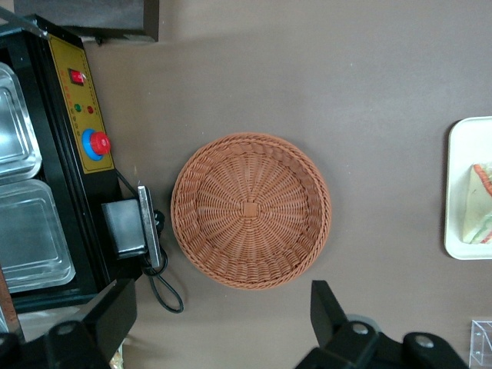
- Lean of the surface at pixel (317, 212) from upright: 24 deg
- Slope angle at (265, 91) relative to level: 0 deg
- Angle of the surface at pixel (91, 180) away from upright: 2 deg
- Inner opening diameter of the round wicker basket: 27.2 cm
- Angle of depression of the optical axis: 79 deg
